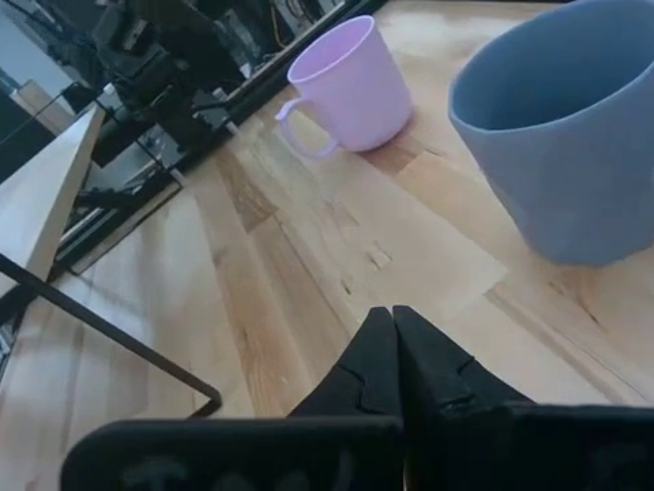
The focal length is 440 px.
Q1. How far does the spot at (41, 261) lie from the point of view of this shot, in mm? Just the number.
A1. 247

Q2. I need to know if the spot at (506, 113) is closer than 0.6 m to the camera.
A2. Yes

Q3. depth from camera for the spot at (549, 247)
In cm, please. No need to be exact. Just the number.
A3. 22

